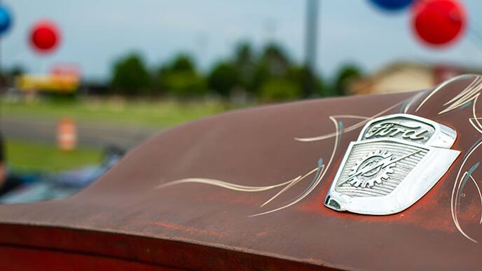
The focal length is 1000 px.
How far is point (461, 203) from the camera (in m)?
1.16
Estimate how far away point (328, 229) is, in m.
1.17
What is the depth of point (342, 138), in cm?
117.8
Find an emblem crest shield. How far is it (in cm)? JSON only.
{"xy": [391, 164], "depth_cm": 116.8}
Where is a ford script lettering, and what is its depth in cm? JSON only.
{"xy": [398, 131], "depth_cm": 117.2}
